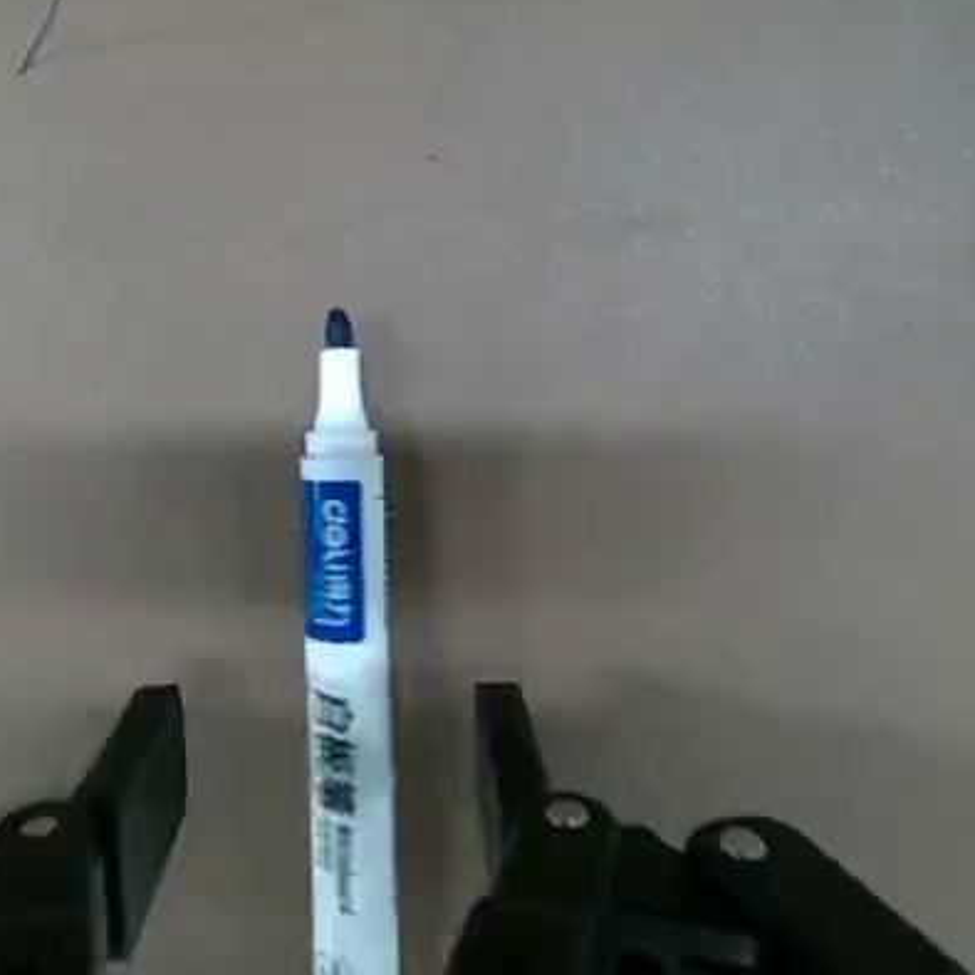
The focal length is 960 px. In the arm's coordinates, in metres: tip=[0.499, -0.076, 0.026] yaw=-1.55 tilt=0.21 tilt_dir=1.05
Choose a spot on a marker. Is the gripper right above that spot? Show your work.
Marker: at (345, 602)
Going straight down, the gripper lands at: (334, 720)
Offset right in the image ~ 0.002 m
Offset up in the image ~ 0.019 m
Image right, in the arm's axes = (cos(yaw), sin(yaw)) = (cos(-1.55), sin(-1.55)) = (0.021, -1.000)
Image up, in the arm's axes = (-sin(yaw), cos(yaw)) = (1.000, 0.021)
Move = offset right * image right + offset up * image up = 0.002 * (0.021, -1.000) + 0.019 * (1.000, 0.021) = (0.019, -0.002) m
Target = tip + move = (0.499, -0.076) + (0.019, -0.002) = (0.518, -0.078) m
Distance to move = sqrt(0.019**2 + (-0.002)**2) = 0.019 m
Lined up (within 0.02 m)? 0.019 < 0.02, so yes
